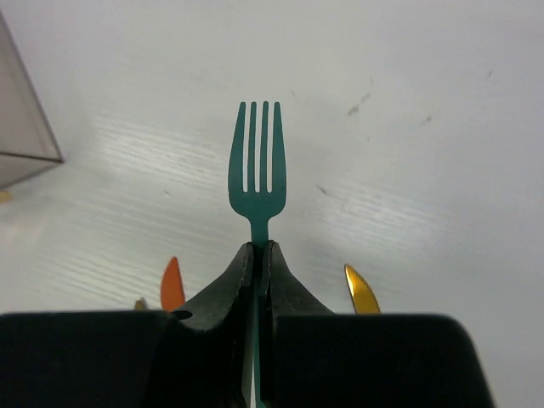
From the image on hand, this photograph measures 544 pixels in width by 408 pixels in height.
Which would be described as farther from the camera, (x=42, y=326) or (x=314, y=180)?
(x=314, y=180)

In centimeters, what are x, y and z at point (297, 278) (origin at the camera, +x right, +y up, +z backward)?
(1.5, -4.6, -21.3)

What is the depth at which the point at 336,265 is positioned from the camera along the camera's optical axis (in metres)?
0.212

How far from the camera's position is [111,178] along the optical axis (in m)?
0.211

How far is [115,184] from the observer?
211 mm

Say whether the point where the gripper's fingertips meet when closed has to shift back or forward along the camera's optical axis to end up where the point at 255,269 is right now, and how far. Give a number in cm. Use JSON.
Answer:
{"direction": "back", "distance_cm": 3.2}

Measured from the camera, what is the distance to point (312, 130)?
0.211 m

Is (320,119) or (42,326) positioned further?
(320,119)

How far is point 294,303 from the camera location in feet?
0.266

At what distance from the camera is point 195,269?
0.697ft

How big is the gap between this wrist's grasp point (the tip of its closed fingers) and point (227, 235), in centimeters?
6.7

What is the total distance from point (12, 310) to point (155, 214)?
11.1 cm

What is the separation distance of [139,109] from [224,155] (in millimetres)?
61

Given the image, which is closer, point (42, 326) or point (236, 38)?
point (42, 326)

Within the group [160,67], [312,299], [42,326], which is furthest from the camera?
[160,67]

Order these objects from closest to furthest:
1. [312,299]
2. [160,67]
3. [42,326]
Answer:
[42,326] < [312,299] < [160,67]

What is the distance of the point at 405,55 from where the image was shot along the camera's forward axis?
0.693ft

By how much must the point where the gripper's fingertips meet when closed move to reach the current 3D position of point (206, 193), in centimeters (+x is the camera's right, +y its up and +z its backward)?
(-3.7, 2.7, -6.3)

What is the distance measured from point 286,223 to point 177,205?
0.228 ft

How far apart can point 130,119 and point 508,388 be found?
296 millimetres

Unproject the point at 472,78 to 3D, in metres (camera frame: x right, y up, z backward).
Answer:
(0.126, 0.081, -0.212)

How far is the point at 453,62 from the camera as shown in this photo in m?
0.212

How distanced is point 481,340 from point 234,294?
0.655ft

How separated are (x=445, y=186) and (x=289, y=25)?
5.60 inches

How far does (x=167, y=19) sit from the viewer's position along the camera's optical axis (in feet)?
0.688

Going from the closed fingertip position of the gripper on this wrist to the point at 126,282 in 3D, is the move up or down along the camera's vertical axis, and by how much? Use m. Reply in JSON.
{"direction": "down", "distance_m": 0.029}

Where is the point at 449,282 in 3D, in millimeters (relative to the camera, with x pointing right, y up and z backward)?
(112, -49, -212)
